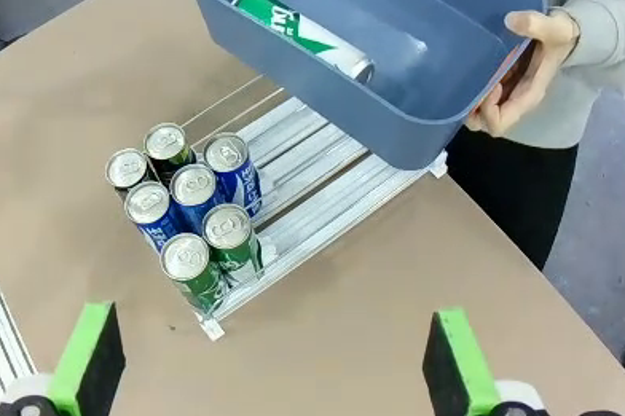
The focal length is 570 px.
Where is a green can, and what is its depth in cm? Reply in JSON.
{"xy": [188, 265], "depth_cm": 57.8}
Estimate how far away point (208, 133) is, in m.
0.83
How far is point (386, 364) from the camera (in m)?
0.63
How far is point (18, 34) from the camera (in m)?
2.26
